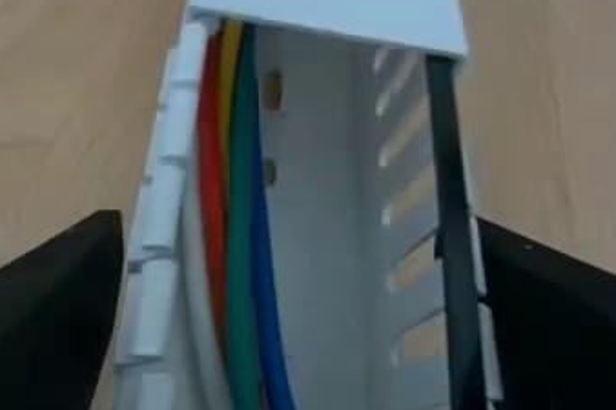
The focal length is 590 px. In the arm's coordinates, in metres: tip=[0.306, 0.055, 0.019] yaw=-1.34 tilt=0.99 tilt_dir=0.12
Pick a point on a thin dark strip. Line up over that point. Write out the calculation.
Thin dark strip: at (443, 221)
Where the gripper would land: (268, 275)
Gap right in the picture ≈ 0.018 m
Gap up in the picture ≈ -0.007 m (as if seen from straight overhead; perspective puts the point's pixel above the landing spot)
Picture right, in the arm's axes = (cos(yaw), sin(yaw)) = (cos(-1.34), sin(-1.34)) = (0.229, -0.973)
Picture up, in the arm's axes = (-sin(yaw), cos(yaw)) = (0.973, 0.229)
Move = gap right × picture right + gap up × picture up = 0.018 × (0.229, -0.973) + (-0.007) × (0.973, 0.229) = (-0.003, -0.019) m
New position = tip + move = (0.306, 0.055) + (-0.003, -0.019) = (0.303, 0.036) m
Length of the move = √((-0.003)² + (-0.019)²) = 0.019 m
Already lined up (within 0.02 m)? 0.019 < 0.02, so yes
